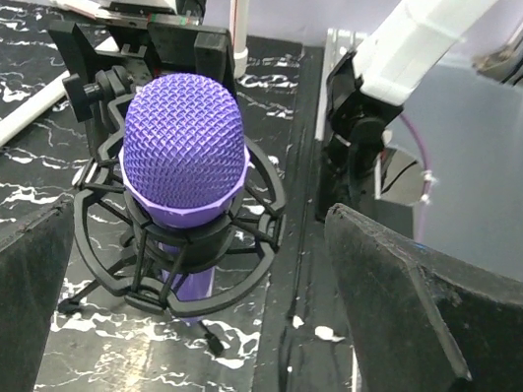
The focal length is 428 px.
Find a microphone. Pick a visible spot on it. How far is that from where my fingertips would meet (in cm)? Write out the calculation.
Where the fingertips would meet: pixel (198, 210), depth ≈ 14.9 cm
Microphone: pixel (180, 148), depth ≈ 13.7 cm
Ahead = object depth − fingertip depth = 13.7 − 14.9 = -1.2 cm
Right of the fingertips ≈ -0.5 cm
Down from the fingertips ≈ -2.1 cm
Total distance = √(ahead² + right² + down²) = √((-1.2)² + (-0.5)² + (-2.1)²) = 2.5 cm
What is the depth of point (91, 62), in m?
0.321
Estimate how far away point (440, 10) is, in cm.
36.4
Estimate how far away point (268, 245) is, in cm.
18.6
